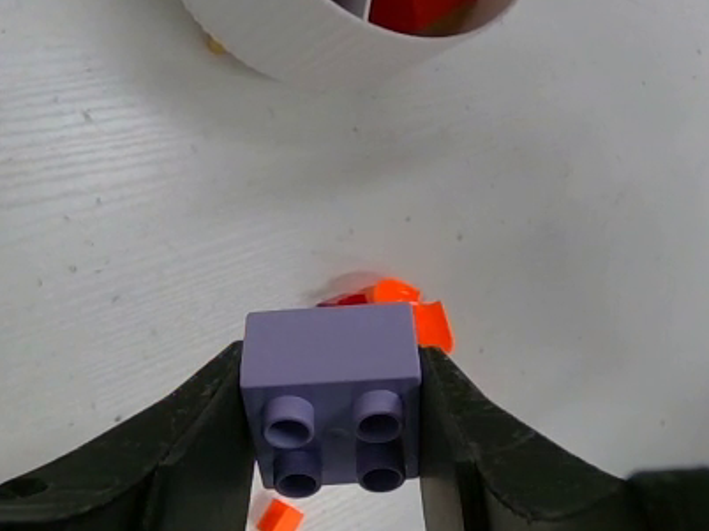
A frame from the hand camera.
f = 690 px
**how far away is pixel 330,383 from the camera in this shot
A) 12.1 cm B) 21.5 cm C) 6.8 cm D) 3.8 cm**
A) 12.1 cm

**Is pixel 401,366 set back farther from the camera than pixel 681,433?
A) Yes B) No**
B) No

**Report the depth value at pixel 134,11.
A) 29.2 cm B) 20.3 cm C) 14.1 cm**
A) 29.2 cm

**Which of these two is further from the camera: pixel 7,325, pixel 676,246?
A) pixel 7,325 B) pixel 676,246**
B) pixel 676,246

**Find the depth of pixel 233,221.
A) 17.7 cm B) 30.9 cm C) 54.1 cm**
B) 30.9 cm

